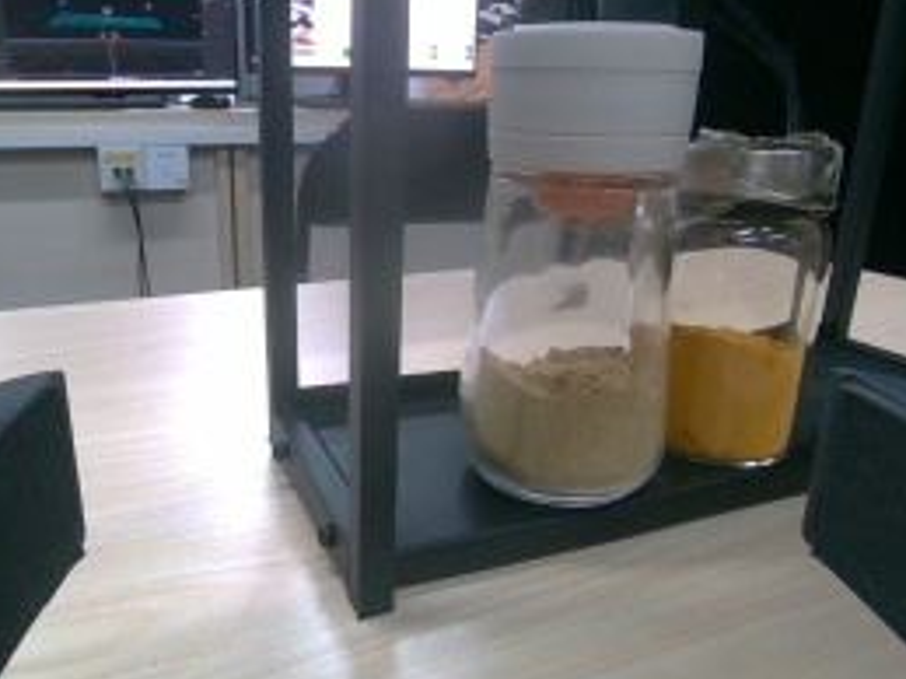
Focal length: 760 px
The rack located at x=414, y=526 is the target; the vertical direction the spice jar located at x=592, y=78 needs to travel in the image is down.
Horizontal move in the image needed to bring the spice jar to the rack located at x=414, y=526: left.
